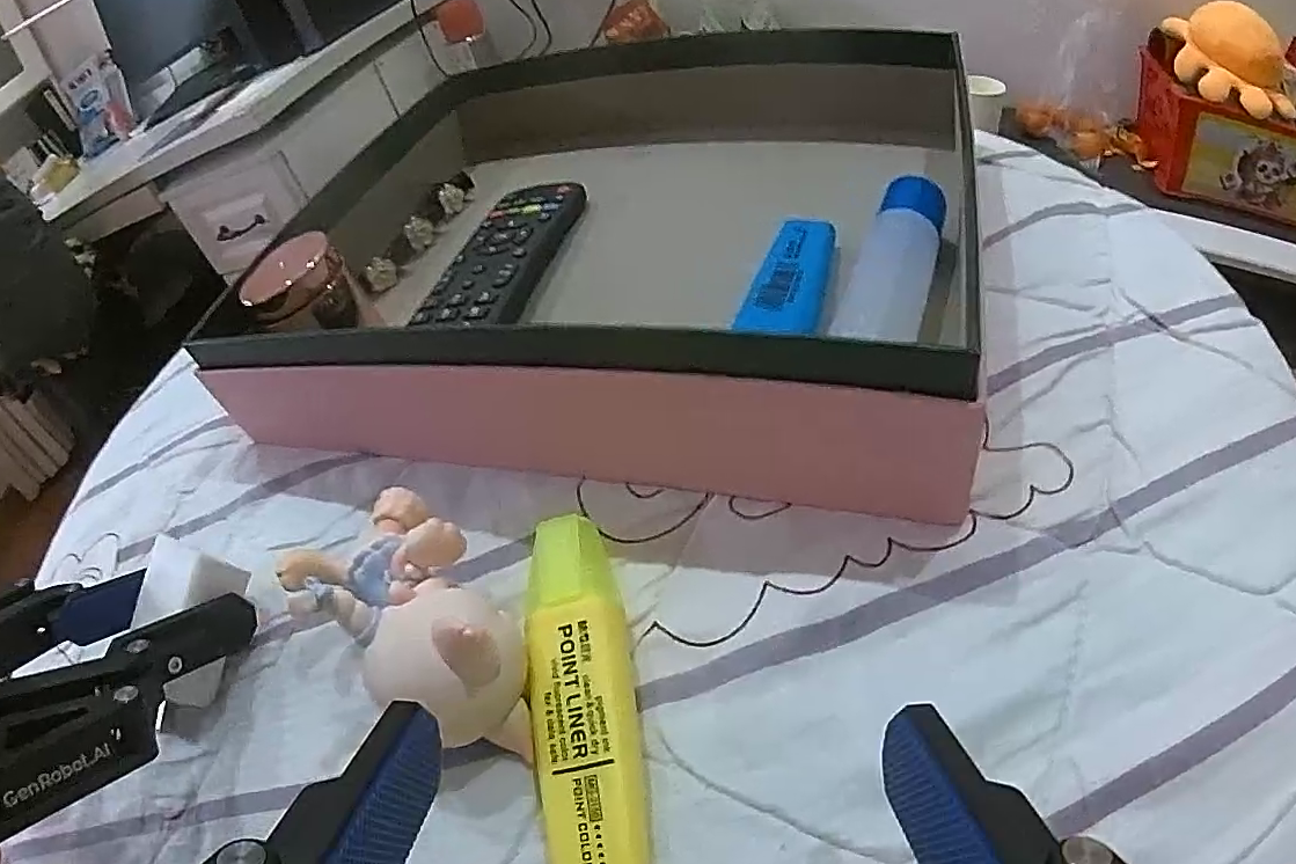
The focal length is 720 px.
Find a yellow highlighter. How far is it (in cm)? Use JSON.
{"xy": [584, 690], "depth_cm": 16.3}
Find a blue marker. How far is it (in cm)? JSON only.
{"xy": [789, 288], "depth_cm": 21.8}
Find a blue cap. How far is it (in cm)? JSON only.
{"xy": [917, 193], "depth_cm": 22.4}
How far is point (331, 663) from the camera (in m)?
0.200
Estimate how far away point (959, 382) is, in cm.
14.3
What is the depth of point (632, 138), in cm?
33.7
